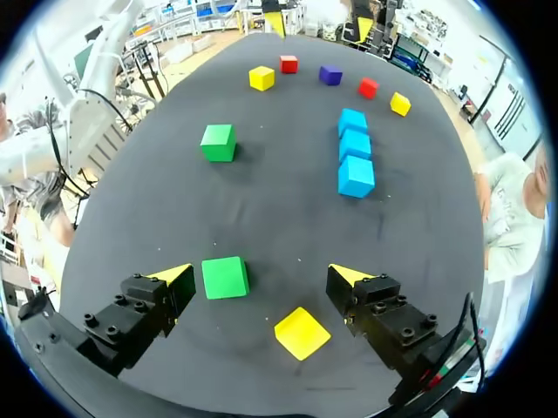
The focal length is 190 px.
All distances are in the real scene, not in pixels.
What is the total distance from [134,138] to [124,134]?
13.56 inches

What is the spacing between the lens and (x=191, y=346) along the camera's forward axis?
120 mm

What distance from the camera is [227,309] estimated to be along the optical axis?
0.14 meters

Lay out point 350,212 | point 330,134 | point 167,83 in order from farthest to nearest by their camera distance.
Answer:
1. point 167,83
2. point 330,134
3. point 350,212

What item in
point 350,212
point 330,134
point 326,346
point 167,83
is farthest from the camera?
point 167,83

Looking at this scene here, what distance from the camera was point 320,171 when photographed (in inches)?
7.59

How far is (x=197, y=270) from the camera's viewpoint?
0.15 metres

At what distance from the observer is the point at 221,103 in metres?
0.25

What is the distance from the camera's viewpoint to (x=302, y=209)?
6.90 inches

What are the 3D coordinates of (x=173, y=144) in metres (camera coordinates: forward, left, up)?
(0.214, 0.124, 0.078)

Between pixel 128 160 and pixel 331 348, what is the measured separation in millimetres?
336

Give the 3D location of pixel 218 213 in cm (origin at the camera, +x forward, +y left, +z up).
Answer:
(17.4, 4.7, -1.1)

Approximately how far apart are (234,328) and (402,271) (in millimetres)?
174

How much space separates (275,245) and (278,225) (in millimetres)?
18

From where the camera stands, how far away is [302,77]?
11.10 inches

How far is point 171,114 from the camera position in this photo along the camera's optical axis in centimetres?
24.3

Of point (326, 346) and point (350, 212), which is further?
point (350, 212)

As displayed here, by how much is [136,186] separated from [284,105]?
23.1 centimetres

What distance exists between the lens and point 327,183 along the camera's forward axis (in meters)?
0.19

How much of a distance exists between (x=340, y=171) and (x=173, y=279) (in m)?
0.18

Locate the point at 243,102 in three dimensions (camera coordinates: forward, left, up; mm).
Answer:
(246, 35, 151)

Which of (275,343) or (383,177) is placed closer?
(275,343)

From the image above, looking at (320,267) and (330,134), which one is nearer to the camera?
(320,267)
